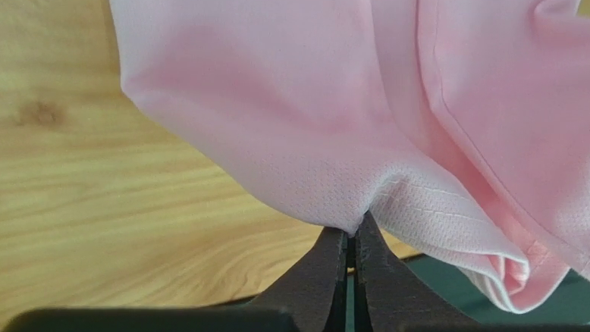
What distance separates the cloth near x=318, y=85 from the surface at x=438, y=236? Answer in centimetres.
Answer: about 11.0 cm
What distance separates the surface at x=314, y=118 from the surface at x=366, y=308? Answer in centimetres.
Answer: about 15.7 cm
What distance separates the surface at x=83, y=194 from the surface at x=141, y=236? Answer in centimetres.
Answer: about 3.3 cm
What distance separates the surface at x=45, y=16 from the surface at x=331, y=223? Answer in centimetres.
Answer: about 13.8 cm
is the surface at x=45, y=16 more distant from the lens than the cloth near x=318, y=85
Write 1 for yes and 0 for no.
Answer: 0
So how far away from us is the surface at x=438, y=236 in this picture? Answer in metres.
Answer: about 0.134 m
